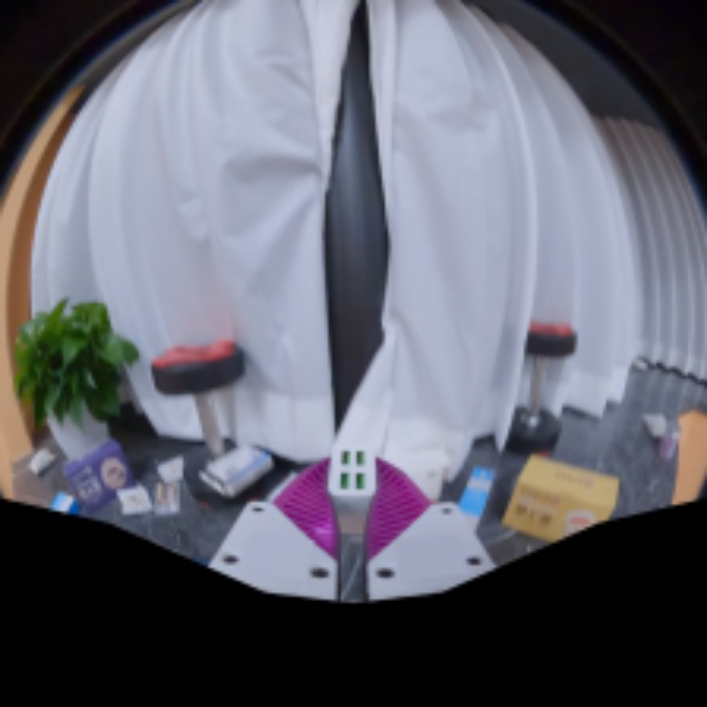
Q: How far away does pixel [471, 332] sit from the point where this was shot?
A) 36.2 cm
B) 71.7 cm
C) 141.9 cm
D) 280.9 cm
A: A
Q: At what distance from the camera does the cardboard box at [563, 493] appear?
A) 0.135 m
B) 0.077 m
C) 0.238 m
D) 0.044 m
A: C
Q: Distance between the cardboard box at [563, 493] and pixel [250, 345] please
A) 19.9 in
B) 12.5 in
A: A
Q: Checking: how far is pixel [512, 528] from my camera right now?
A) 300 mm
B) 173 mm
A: A
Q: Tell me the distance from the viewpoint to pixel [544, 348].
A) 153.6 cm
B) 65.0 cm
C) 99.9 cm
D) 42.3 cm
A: D
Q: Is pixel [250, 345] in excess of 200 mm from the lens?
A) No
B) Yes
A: B
